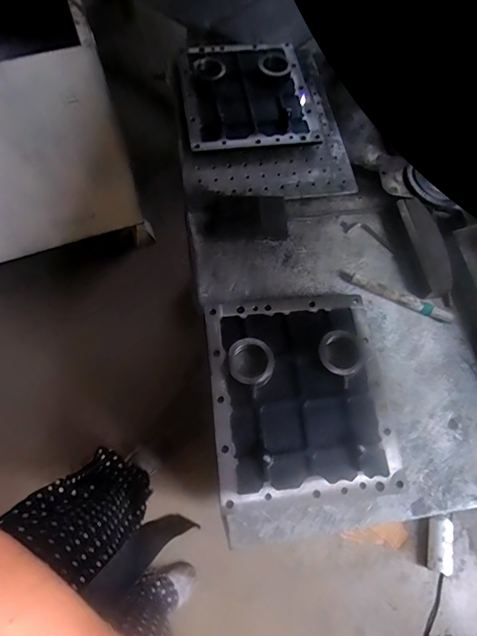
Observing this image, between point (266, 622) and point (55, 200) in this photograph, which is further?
point (55, 200)

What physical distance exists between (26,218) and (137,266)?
384 mm

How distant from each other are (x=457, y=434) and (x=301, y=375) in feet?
0.654

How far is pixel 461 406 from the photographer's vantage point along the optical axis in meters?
0.502

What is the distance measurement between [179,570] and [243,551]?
0.629 feet

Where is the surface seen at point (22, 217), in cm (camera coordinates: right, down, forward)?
(-63.9, -29.7, 119.5)

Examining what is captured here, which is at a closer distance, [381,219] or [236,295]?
[236,295]

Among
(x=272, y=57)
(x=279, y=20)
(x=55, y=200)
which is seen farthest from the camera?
(x=279, y=20)

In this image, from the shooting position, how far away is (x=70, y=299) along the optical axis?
4.898ft

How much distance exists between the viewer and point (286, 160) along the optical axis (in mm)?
654

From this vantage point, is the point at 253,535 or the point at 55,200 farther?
the point at 55,200

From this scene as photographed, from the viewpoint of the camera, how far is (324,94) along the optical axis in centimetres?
73.0

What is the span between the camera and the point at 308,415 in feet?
1.589

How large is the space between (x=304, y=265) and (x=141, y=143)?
93.5cm

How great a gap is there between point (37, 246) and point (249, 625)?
1264 millimetres

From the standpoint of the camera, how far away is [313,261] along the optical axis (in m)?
0.584

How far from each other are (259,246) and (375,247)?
17.3 cm

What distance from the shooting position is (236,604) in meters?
1.089

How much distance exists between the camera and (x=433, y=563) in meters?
1.072

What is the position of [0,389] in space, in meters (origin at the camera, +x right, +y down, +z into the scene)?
(-0.871, 0.260, 1.474)

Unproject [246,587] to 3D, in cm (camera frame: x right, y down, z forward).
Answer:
(2.3, 73.9, 110.5)

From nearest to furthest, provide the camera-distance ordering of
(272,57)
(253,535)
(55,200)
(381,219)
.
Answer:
(253,535)
(381,219)
(272,57)
(55,200)

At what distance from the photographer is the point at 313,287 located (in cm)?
56.4
